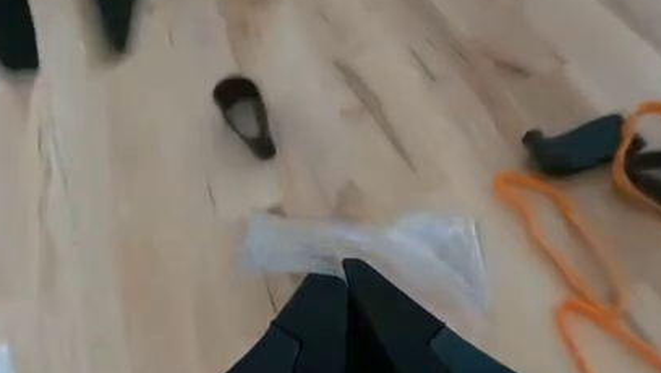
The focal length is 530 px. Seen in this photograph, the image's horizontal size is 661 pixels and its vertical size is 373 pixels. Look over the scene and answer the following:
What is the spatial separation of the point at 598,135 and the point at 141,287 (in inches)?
9.24

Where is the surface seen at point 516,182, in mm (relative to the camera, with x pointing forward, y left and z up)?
(262, -90, 2)

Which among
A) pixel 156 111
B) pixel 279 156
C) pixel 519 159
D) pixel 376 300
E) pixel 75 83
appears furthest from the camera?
pixel 75 83

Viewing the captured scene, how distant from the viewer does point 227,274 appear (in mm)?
255

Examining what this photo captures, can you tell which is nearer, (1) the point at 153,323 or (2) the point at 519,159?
(1) the point at 153,323

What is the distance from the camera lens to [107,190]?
295mm

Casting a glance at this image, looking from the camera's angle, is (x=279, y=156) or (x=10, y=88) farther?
(x=10, y=88)

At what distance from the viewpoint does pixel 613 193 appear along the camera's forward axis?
0.254 m

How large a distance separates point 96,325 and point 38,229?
7.7cm

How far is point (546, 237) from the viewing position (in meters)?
0.246

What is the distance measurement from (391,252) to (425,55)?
0.136 m

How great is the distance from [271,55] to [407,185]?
0.136 metres

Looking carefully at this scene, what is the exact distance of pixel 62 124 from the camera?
1.087ft

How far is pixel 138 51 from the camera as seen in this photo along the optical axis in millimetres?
365

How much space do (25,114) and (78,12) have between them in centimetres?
10.8

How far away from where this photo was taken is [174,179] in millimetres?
294

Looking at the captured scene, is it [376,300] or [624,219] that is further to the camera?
[624,219]

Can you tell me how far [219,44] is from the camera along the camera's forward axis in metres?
0.357

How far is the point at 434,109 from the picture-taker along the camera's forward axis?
300mm

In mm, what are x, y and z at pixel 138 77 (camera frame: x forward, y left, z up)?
(349, 130, 74)

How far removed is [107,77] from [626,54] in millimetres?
323

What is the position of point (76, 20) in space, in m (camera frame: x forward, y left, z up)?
(0.398, 0.198, 0.130)

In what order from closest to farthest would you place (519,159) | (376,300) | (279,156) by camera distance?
1. (376,300)
2. (519,159)
3. (279,156)
